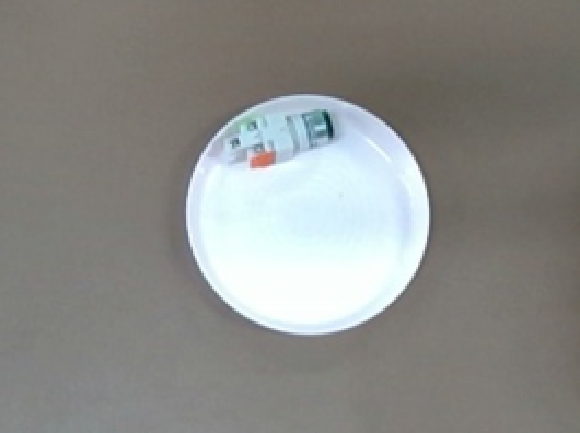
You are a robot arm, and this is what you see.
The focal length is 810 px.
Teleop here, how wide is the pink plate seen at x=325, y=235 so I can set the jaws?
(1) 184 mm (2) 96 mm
1

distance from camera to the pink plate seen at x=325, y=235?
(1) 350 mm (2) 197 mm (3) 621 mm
3

